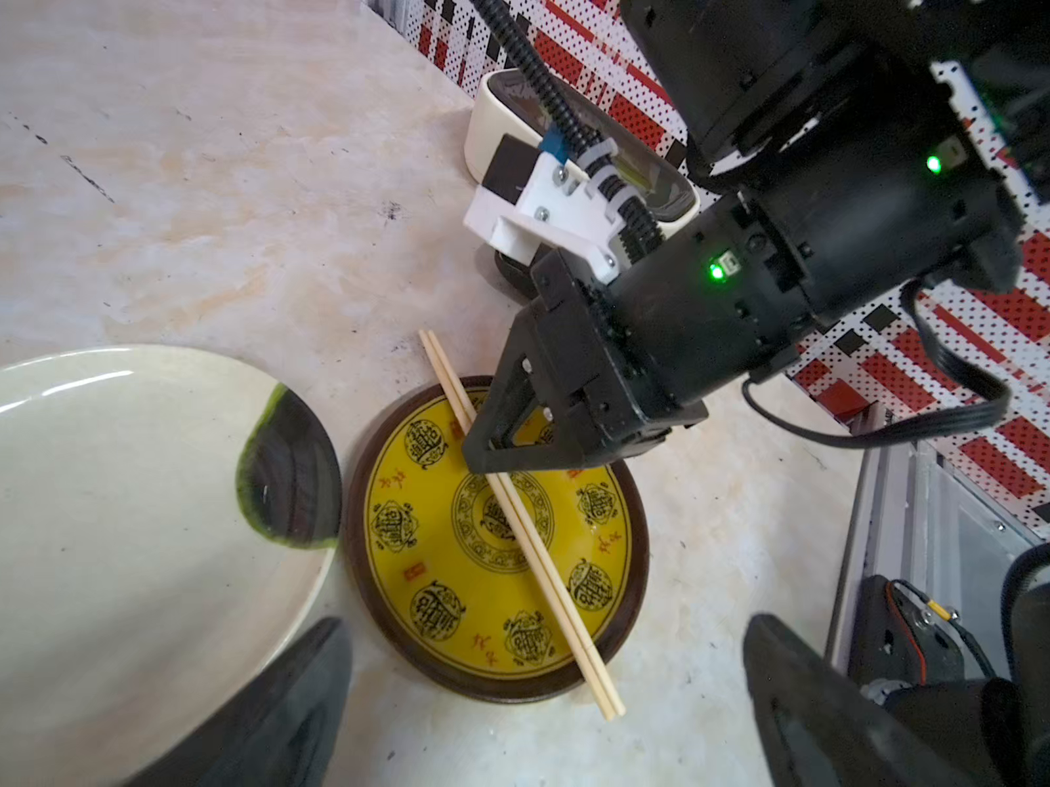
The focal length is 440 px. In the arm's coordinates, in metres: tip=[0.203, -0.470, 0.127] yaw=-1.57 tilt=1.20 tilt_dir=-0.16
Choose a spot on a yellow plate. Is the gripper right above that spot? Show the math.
Yellow plate: at (495, 685)
Where the gripper would land: (440, 709)
Gap right in the image ≈ 0.020 m
Gap up in the image ≈ 0.007 m
Image right, in the arm's axes = (cos(yaw), sin(yaw)) = (cos(-1.57), sin(-1.57)) = (0.001, -1.000)
Image up, in the arm's axes = (-sin(yaw), cos(yaw)) = (1.000, 0.001)
Move = gap right × image right + gap up × image up = 0.020 × (0.001, -1.000) + 0.007 × (1.000, 0.001) = (0.007, -0.020) m
New position = tip + move = (0.203, -0.470) + (0.007, -0.020) = (0.210, -0.490) m
Length of the move = √(0.007² + (-0.020)²) = 0.021 m
Lined up (within 0.02 m)? 0.021 ≥ 0.02, so no
